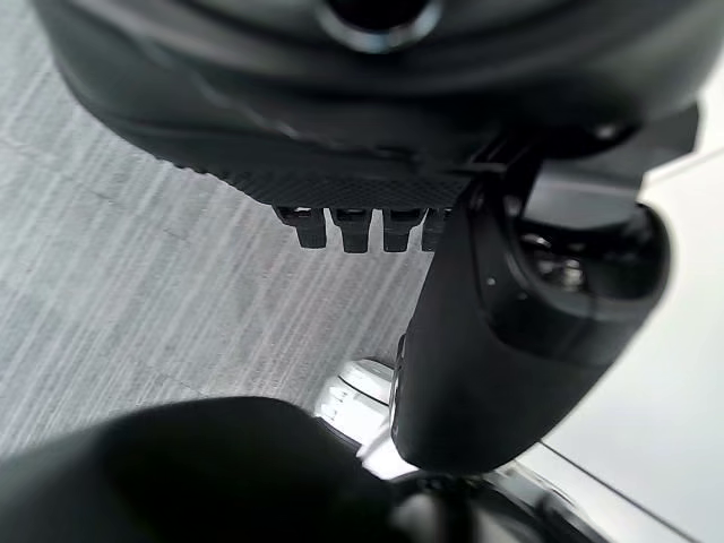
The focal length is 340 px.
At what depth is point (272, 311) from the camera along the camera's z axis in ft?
2.02

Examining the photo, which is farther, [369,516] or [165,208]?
[165,208]

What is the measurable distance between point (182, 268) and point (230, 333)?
142 millimetres

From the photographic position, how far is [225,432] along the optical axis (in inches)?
2.54

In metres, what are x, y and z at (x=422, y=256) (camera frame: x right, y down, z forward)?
(0.087, -0.067, 0.643)

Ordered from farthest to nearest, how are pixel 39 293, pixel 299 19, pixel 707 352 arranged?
pixel 39 293 > pixel 707 352 > pixel 299 19

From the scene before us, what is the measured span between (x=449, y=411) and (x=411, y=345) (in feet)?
0.06

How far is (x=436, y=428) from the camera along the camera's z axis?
0.08 metres

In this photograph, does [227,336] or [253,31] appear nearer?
[253,31]

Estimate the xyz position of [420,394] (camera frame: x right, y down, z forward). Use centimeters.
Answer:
(1.0, 2.5, 8.2)

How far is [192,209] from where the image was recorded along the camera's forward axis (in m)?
0.60

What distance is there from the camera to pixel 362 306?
0.63m

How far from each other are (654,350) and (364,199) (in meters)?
0.42

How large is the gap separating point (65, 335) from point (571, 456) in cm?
80.0

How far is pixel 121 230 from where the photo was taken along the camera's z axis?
59.1 cm

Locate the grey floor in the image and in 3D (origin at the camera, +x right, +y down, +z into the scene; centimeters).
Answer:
(136, 261), at (-42.4, -5.2, 59.4)

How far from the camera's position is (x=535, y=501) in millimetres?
118

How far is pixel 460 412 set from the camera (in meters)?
0.08
